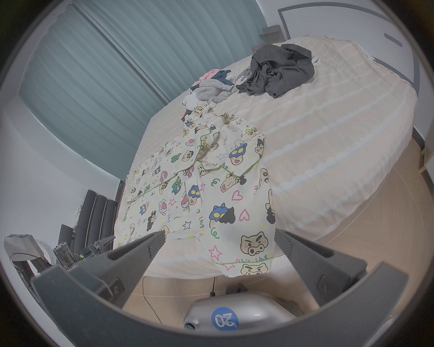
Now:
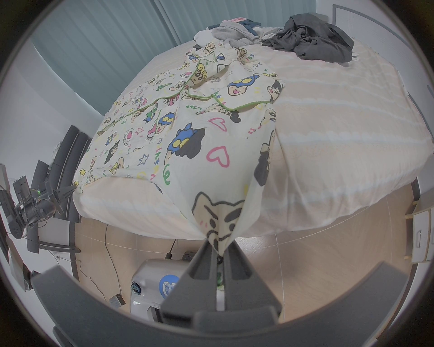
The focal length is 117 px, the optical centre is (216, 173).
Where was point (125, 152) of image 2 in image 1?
[166, 220]
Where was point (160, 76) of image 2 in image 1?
[168, 145]
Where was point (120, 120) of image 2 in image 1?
[148, 192]
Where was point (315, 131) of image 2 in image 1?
[296, 175]
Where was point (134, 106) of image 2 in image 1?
[156, 177]
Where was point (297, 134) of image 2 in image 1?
[284, 183]
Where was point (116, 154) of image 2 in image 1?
[157, 222]
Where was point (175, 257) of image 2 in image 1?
[220, 294]
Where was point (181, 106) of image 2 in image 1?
[202, 183]
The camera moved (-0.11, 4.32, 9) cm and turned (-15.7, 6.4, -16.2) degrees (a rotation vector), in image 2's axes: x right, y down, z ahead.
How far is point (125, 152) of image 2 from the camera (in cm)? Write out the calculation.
Match in image 1: (166, 220)
Lens distortion: too large to triangulate
Depth by eye: about 19.4 cm
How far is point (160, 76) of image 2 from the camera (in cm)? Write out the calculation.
Match in image 1: (168, 145)
Lens distortion: too large to triangulate
Depth by eye: about 33.3 cm
